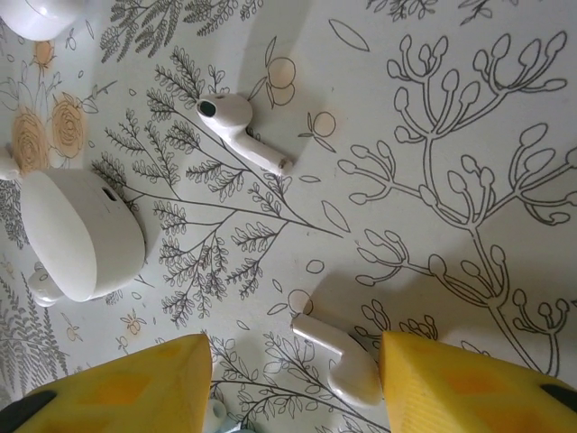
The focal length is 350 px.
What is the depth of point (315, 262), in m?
0.106
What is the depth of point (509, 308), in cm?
8.1
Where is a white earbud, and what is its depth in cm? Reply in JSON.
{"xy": [341, 363], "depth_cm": 10.2}
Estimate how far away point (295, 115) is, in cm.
10.2
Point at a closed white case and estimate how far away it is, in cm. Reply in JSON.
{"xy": [81, 234], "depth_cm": 12.6}
